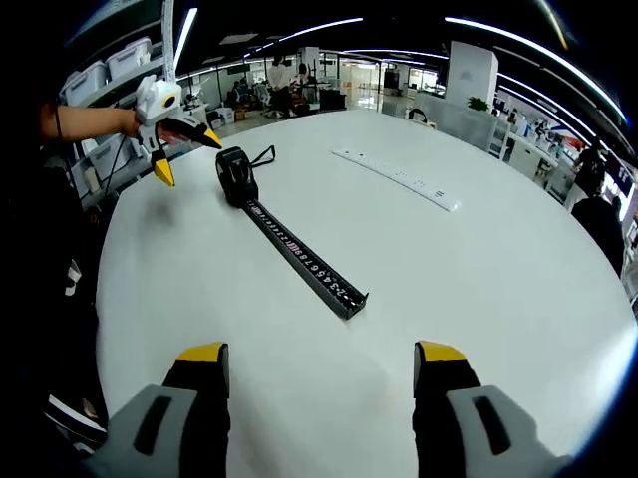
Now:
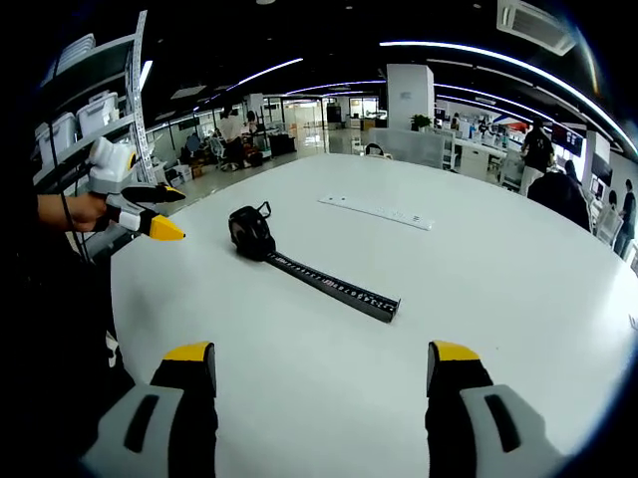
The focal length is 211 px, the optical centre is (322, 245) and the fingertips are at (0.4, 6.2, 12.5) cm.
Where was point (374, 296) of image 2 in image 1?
[338, 278]
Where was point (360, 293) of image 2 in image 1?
[323, 269]
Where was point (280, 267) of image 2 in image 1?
[253, 217]
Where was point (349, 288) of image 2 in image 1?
[313, 259]
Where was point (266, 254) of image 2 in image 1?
[245, 201]
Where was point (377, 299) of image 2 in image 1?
[340, 283]
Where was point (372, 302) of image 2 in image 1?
[332, 286]
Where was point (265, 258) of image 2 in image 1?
[243, 205]
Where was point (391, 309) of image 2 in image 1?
[353, 303]
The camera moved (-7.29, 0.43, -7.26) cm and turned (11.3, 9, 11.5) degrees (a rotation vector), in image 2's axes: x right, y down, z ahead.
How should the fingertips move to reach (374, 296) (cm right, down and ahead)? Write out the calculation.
Match in image 1: (338, 278)
Lens distortion: small
Without the rotation = (338, 278) rotated by (-11.3, -9, -11.5) degrees = (316, 322)
Parallax in x = 316 − 374 = -58 px
Pixels from centre = 316 − 322 = -6 px
Depth = (focal length × move right − pixels from centre × move ahead) ÷ parallax = (211 × (-7.29) − (-6) × (-7.26)) ÷ (-58) = (-1538.19 − 43.56) ÷ (-58) = -1581.75 ÷ (-58) = 27.3 cm
Right of the camera ≈ 6.9 cm
Down from the camera ≈ 6.8 cm
Offset = (right, down, depth) − fingertips = (6.9, 6.8, 27.3) − (0.4, 6.2, 12.5) = (6.5, 0.6, 14.8) cm
Between the fingers? no
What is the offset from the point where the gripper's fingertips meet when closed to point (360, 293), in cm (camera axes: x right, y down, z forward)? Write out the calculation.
Match in image 1: (323, 269)
Lens distortion: small
Without the rotation = (323, 269) rotated by (-11.3, -9, -11.5) degrees = (298, 316)
Parallax in x = 298 − 360 = -62 px
Pixels from centre = 298 − 322 = -24 px
Depth = (focal length × move right − pixels from centre × move ahead) ÷ parallax = (211 × (-7.29) − (-24) × (-7.26)) ÷ (-62) = (-1538.19 − 174.24) ÷ (-62) = -1712.43 ÷ (-62) = 27.6 cm
Right of the camera ≈ 5.1 cm
Down from the camera ≈ 6.4 cm
Offset = (right, down, depth) − fingertips = (5.1, 6.4, 27.6) − (0.4, 6.2, 12.5) = (4.7, 0.2, 15.1) cm
Between the fingers? no
